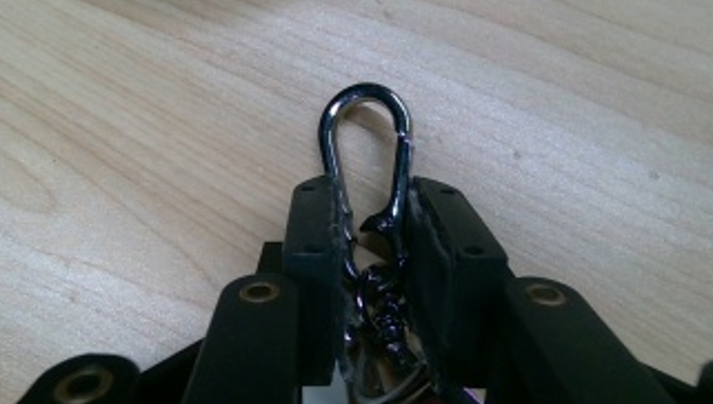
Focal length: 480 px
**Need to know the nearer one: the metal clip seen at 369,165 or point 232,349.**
point 232,349

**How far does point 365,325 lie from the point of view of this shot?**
9.3 cm

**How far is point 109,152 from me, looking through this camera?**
11.2 cm

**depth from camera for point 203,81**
11.5 cm

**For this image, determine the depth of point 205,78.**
11.5 cm

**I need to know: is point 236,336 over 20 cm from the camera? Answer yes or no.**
no

